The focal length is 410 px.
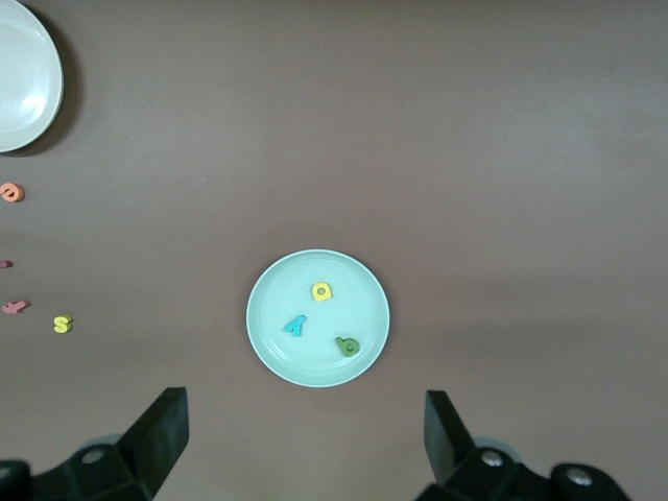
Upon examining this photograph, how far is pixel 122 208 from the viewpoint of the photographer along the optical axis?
0.56 m

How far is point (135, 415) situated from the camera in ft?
2.00

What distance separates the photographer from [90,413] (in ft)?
2.00

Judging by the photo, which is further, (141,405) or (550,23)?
(141,405)

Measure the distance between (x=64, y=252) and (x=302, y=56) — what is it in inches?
17.02

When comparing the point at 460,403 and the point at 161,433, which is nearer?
the point at 161,433

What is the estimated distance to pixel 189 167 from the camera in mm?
554

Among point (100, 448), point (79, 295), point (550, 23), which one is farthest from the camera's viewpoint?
point (79, 295)

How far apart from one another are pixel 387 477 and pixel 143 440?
1.970 ft

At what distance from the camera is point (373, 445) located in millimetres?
613

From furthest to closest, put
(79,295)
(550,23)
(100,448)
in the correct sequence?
(79,295) > (550,23) > (100,448)

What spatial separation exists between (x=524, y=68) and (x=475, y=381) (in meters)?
0.44

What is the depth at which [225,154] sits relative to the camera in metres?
0.55

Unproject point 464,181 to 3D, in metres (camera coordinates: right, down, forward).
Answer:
(0.176, -0.098, 0.554)

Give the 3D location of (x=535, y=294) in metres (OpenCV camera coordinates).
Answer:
(0.286, 0.061, 0.576)

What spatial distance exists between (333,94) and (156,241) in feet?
1.05

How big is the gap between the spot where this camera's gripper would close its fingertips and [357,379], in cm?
45.4

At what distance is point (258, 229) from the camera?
566 mm

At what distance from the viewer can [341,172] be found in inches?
21.79

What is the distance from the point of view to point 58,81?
1.713ft

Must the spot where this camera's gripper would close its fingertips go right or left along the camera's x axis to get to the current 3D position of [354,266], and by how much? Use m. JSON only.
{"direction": "right", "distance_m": 0.035}

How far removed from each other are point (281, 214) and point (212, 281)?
13.9cm

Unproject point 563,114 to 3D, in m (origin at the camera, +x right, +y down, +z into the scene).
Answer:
(0.305, -0.186, 0.540)

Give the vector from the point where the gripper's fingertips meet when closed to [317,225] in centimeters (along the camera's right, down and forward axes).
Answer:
(-1.5, -9.6, 40.1)

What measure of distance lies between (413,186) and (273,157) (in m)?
0.20

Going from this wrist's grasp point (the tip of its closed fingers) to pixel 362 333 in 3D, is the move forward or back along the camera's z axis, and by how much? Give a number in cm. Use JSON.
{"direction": "forward", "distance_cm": 41.5}

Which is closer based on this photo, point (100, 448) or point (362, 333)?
point (100, 448)
